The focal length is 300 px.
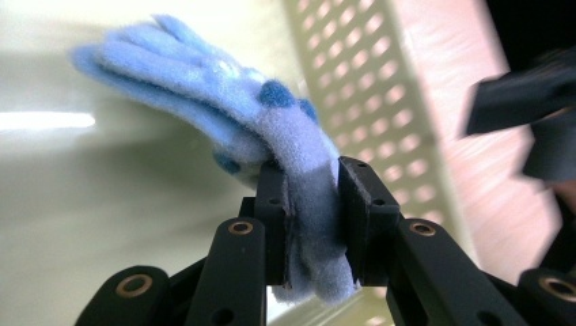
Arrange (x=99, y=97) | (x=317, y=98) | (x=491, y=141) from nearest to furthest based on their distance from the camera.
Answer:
(x=99, y=97)
(x=317, y=98)
(x=491, y=141)

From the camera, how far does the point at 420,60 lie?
356mm

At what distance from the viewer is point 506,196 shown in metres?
0.420

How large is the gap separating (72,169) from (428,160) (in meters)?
0.179

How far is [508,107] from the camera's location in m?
0.128

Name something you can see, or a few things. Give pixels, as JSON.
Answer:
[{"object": "glove", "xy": [204, 75]}]

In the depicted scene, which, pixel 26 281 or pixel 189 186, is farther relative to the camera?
pixel 189 186

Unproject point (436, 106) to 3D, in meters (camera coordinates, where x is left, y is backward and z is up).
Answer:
(-0.179, -0.355, 0.068)

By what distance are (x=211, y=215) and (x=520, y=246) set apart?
0.453 m

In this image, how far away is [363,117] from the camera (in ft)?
0.628

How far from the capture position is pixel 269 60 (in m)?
0.214

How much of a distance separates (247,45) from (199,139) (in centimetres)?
7.9

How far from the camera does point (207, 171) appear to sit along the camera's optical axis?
17.0cm

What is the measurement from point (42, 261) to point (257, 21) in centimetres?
19.0

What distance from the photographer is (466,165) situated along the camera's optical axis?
0.367m

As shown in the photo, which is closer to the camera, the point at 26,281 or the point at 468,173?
the point at 26,281

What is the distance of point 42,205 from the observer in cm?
12.5

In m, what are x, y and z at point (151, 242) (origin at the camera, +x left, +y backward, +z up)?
(0.068, -0.147, -0.040)
